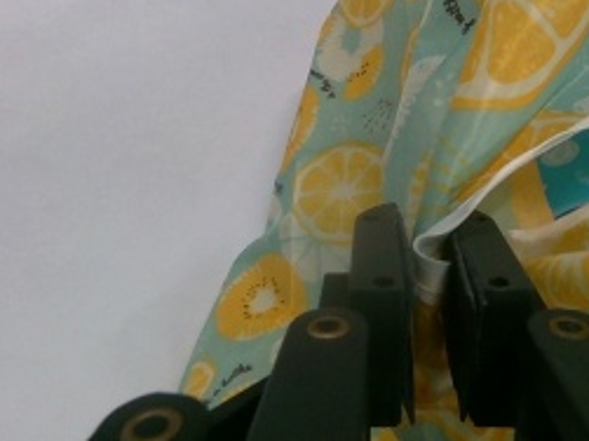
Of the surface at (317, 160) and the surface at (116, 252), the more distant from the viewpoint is the surface at (116, 252).
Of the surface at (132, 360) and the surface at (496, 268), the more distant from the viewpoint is the surface at (132, 360).
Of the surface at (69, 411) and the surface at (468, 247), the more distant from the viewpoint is the surface at (69, 411).
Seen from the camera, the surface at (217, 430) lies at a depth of 6.6 centimeters.
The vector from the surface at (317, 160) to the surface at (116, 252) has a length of 13.5 centimeters.
